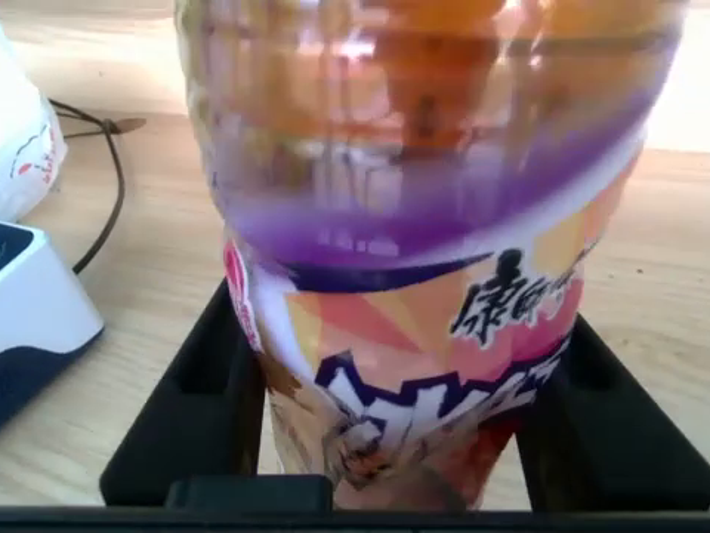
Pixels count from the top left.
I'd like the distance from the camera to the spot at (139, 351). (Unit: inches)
10
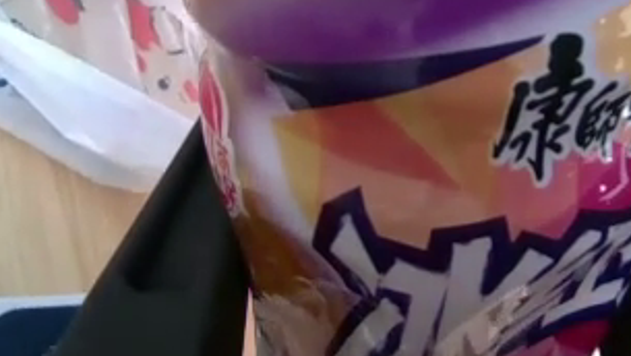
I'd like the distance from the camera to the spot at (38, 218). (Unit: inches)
10
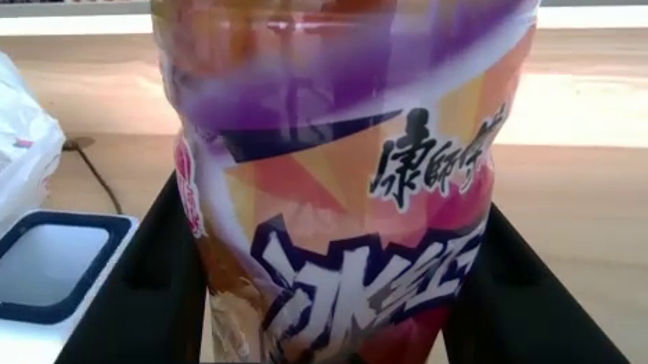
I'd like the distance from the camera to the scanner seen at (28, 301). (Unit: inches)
9
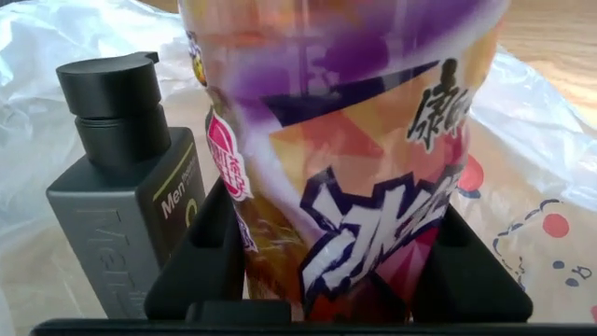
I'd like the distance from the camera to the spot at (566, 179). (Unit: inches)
5
